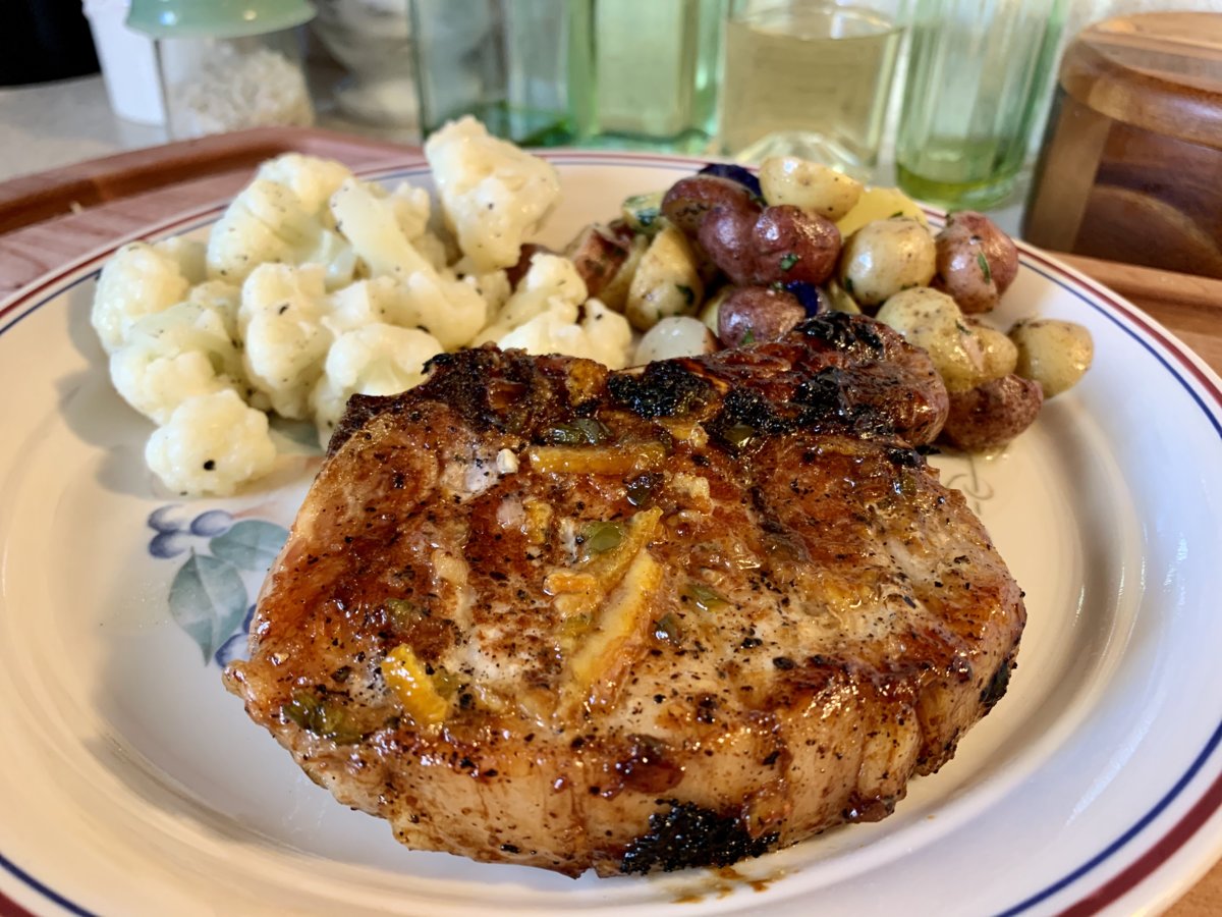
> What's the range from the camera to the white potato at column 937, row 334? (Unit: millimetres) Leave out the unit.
318
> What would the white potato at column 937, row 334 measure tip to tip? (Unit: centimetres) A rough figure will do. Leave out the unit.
3
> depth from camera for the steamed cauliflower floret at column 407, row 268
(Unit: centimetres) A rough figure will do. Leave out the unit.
35
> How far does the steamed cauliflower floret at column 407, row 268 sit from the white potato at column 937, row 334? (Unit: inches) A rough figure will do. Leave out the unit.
5
